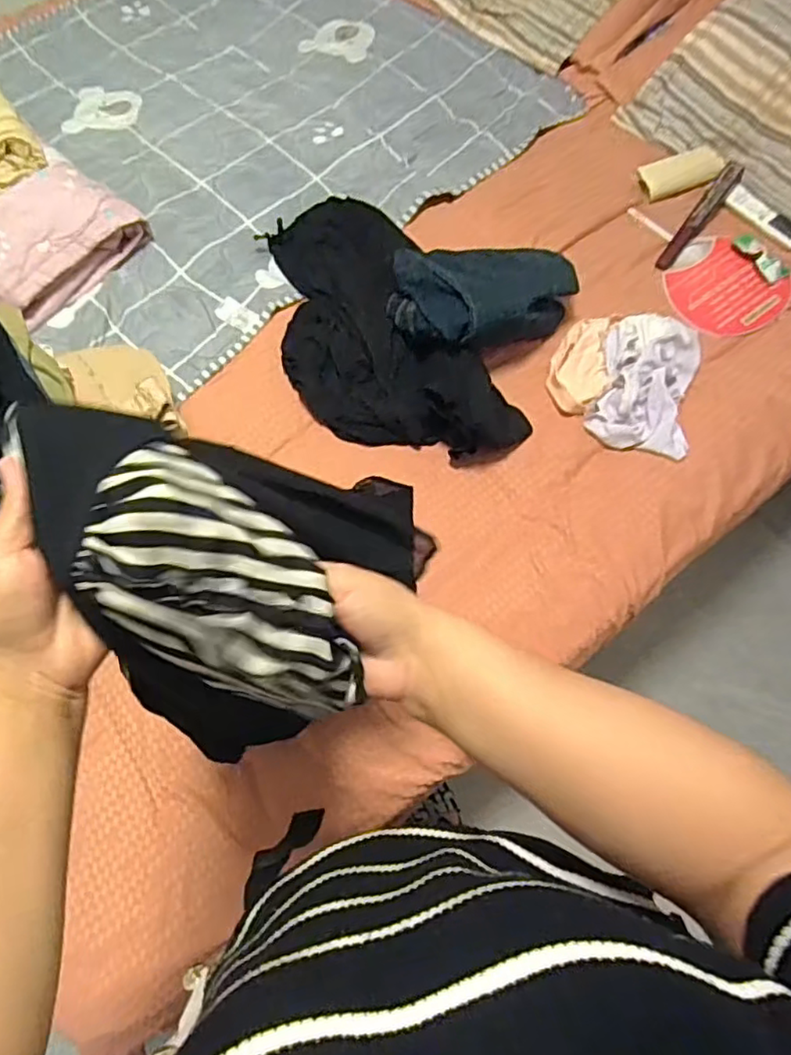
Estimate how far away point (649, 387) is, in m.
0.954
